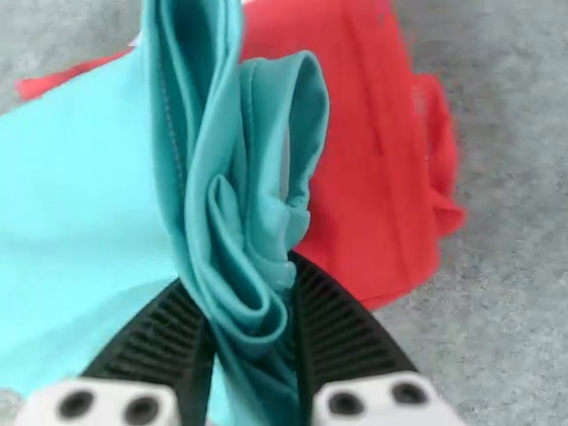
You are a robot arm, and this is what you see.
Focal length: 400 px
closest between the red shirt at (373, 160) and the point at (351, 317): the point at (351, 317)
